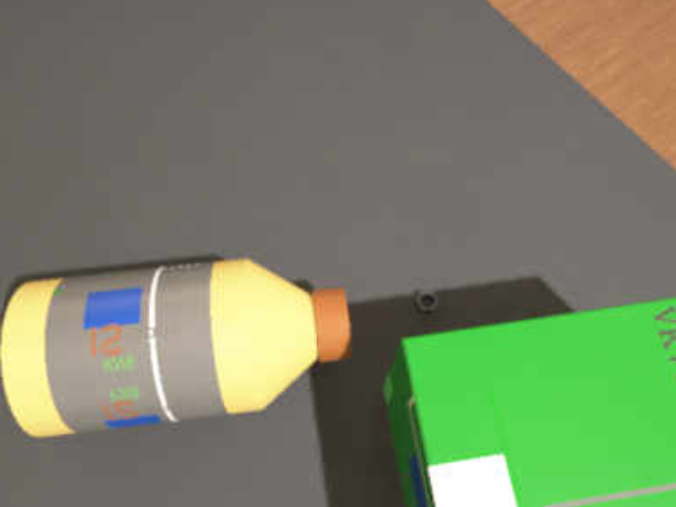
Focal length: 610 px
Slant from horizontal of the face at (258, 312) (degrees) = 36
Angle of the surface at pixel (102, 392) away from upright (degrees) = 44
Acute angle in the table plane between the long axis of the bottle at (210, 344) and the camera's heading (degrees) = 82
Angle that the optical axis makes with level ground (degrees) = 66
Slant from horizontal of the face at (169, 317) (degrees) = 1
